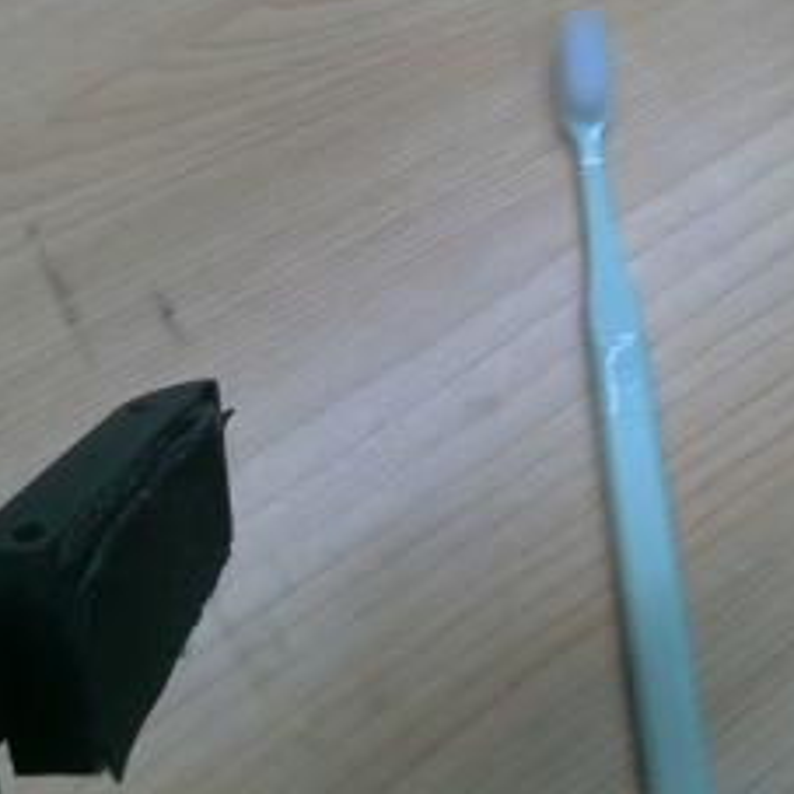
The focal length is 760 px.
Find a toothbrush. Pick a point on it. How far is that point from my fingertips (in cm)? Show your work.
Where the fingertips would meet: at (516, 424), depth: about 11.4 cm
Toothbrush: at (624, 428), depth: about 17.3 cm
Forward = object depth - fingertip depth = 17.3 - 11.4 = 5.9 cm
Right of the fingertips: about 3.0 cm
Down from the fingertips: about 0.5 cm
Straight-line distance = sqrt(forward^2 + right^2 + down^2) = sqrt(5.9^2 + 3.0^2 + 0.5^2) = 6.6 cm
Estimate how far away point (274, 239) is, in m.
0.188
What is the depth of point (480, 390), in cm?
17.9
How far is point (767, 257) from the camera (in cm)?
18.7
